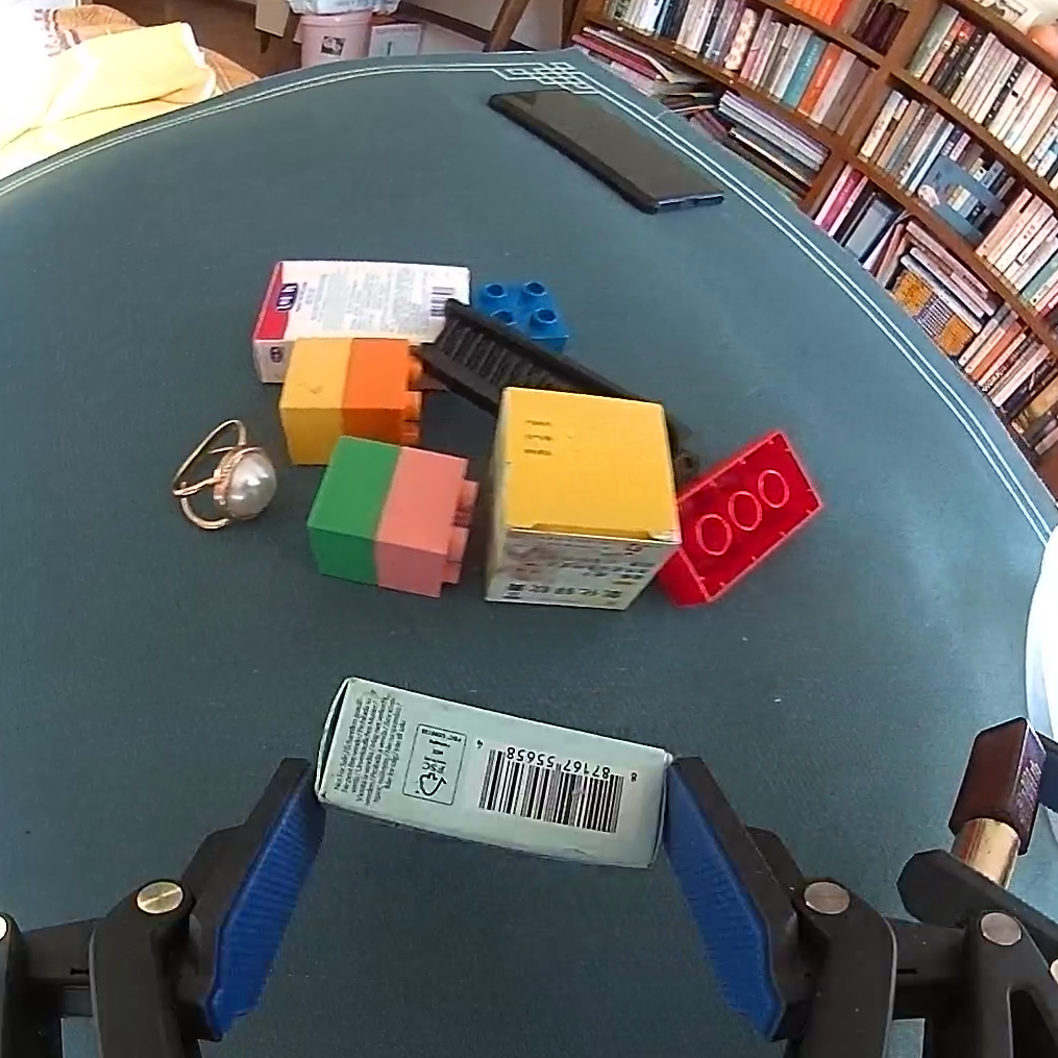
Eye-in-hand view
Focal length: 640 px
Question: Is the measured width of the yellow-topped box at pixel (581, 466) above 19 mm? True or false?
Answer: True.

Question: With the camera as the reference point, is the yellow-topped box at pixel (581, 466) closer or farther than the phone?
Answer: Closer.

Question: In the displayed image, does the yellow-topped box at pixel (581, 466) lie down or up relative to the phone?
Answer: Down.

